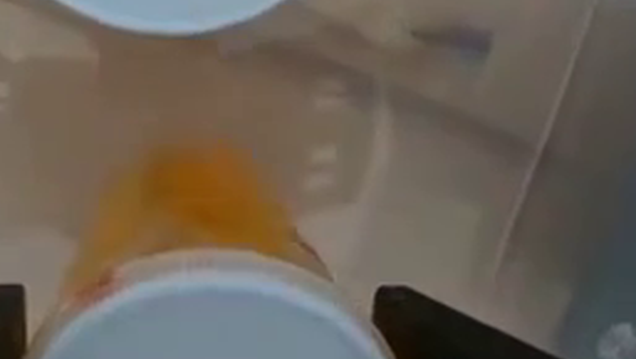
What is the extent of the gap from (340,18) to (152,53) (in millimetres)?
36

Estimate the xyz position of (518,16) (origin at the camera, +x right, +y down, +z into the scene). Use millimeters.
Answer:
(37, -31, 164)

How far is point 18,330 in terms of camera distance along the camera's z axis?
93mm

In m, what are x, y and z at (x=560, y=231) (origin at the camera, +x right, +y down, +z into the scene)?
(0.047, 0.011, 0.177)

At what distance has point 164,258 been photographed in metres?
0.081

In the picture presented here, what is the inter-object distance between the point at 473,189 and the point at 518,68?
0.025 metres

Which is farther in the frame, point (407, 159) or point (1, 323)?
point (407, 159)

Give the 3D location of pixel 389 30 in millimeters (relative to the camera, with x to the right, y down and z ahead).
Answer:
(13, -28, 159)

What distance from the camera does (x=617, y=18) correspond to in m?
0.168

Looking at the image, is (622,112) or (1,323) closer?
(1,323)

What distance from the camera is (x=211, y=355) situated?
0.080m

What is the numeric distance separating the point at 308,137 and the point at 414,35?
0.028 meters

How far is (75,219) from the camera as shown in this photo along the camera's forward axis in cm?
15.5

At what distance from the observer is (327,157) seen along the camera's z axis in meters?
0.163

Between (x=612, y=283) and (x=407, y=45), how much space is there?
0.067m

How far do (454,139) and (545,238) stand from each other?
2.9cm

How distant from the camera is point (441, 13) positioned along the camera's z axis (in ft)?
0.526

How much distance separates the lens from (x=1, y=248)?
0.153 m

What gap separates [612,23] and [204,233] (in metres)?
0.107

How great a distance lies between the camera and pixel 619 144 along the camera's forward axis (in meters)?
0.175

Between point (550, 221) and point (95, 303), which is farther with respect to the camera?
point (550, 221)
